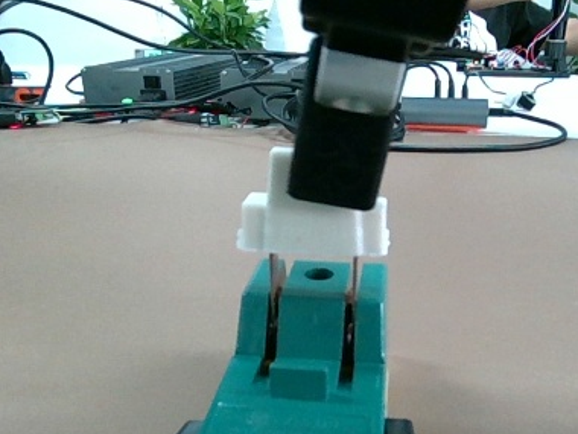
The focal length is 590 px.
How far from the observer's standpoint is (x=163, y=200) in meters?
0.416

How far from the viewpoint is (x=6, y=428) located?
19.4cm

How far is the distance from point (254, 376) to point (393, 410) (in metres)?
0.060

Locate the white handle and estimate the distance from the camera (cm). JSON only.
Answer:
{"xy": [312, 224], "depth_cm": 14.6}

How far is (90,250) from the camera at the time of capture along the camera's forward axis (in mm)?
333

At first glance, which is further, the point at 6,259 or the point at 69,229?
the point at 69,229

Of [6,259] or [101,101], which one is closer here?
[6,259]

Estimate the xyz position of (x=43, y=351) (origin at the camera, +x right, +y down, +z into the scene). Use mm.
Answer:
(-96, 53, 237)

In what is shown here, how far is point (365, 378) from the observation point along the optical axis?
15.4cm

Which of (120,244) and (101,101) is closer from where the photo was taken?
(120,244)

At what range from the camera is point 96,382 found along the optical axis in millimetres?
215

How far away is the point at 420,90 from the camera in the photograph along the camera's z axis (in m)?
0.743

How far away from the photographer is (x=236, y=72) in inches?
27.47

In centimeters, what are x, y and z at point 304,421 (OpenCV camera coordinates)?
(0.4, 4.9, 13.9)

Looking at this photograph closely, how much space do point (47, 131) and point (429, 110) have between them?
0.405 metres

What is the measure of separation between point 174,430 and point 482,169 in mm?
356

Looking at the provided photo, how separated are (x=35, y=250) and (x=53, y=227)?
3.6 centimetres

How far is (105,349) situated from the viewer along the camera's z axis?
0.236 m
